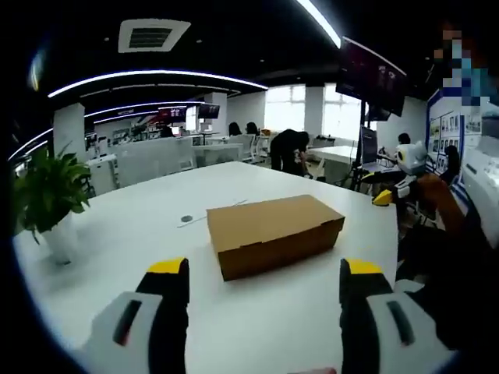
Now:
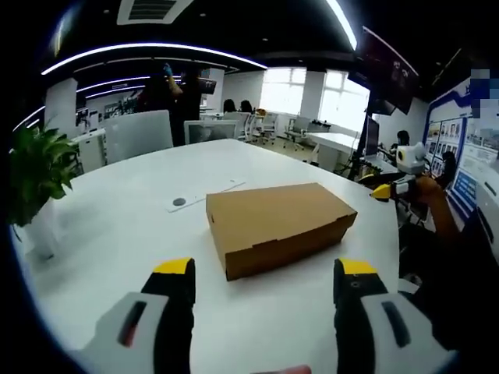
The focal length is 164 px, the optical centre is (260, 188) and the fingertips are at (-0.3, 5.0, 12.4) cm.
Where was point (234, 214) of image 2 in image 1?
[229, 223]
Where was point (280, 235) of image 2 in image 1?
[265, 239]
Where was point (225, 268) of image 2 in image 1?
[221, 269]
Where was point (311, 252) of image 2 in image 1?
[306, 255]
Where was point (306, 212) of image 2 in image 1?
[293, 219]
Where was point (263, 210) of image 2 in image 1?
[254, 220]
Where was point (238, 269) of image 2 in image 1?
[233, 270]
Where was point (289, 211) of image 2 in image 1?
[277, 219]
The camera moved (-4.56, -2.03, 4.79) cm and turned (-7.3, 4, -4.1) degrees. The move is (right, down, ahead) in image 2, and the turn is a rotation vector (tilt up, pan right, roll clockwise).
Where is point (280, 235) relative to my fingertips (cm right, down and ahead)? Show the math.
In image 1: (265, 239)
Lens distortion: small
With the camera's turn undone = (265, 239) rotated by (7.3, -4, 4.1) degrees = (251, 217)
Parallax in x = 251 − 280 = -29 px
Pixels from centre = 251 − 260 = -9 px
Depth = (focal length × move right − pixels from centre × move ahead) ÷ parallax = (164 × (-4.56) − (-9) × 4.79) ÷ (-29) = (-747.84 − (-43.11)) ÷ (-29) = -704.73 ÷ (-29) = 24.3 cm
Right of the camera ≈ 3.0 cm
Down from the camera ≈ 7.2 cm
Offset = (right, down, depth) − fingertips = (3.0, 7.2, 24.3) − (-0.3, 5.0, 12.4) = (3.3, 2.2, 11.9) cm
Would the fingertips close on that exact spot? no
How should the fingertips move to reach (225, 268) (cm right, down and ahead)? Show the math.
In image 1: (221, 269)
Lens distortion: significant, but it mostly cancels in the depth
With the camera's turn undone = (221, 269) rotated by (7.3, -4, 4.1) degrees = (206, 243)
Parallax in y = 243 − 268 = -25 px
Pixels from centre = 243 − 188 = 55 px
Depth = (focal length × move down − pixels from centre × move ahead) ÷ parallax = (164 × (-2.03) − 55 × 4.79) ÷ (-25) = (-332.92 − 263.45) ÷ (-25) = -596.37 ÷ (-25) = 23.9 cm
Right of the camera ≈ -5.7 cm
Down from the camera ≈ 13.0 cm
Offset = (right, down, depth) − fingertips = (-5.7, 13.0, 23.9) − (-0.3, 5.0, 12.4) = (-5.4, 8.0, 11.5) cm
Would the fingertips close on that exact spot? no
